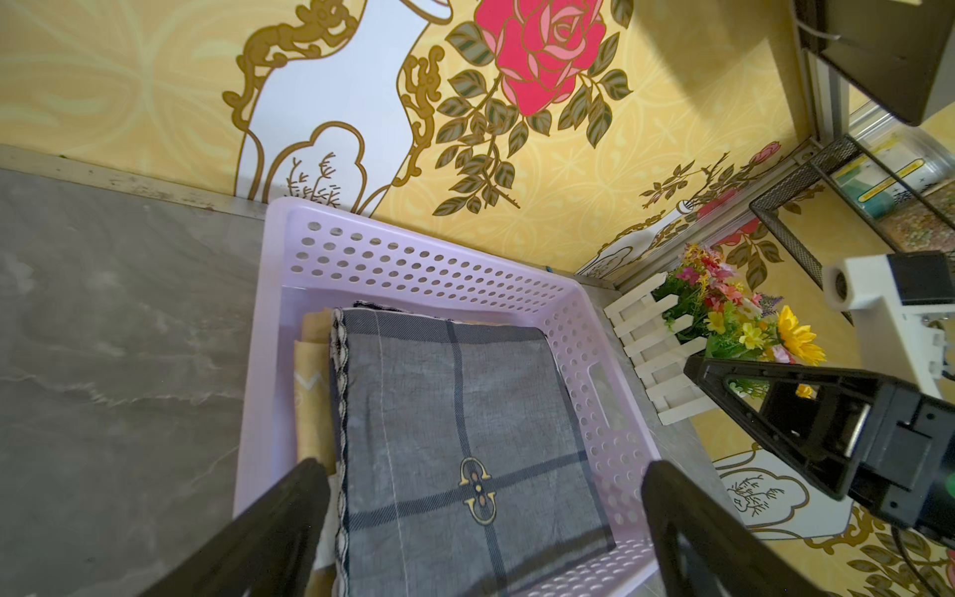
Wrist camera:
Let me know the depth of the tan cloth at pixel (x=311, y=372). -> Roughly 22.2 centimeters.
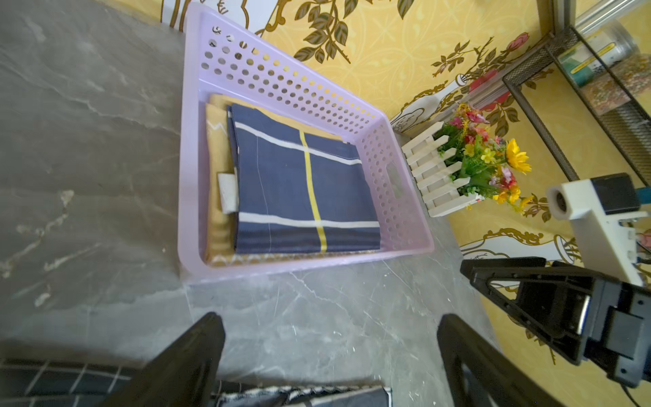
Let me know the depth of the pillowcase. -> Roughly 29.0 centimeters.
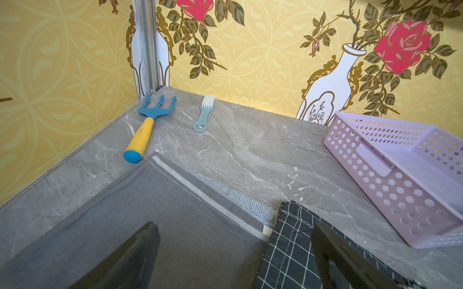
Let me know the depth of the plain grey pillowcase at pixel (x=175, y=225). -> Roughly 20.0 centimeters.
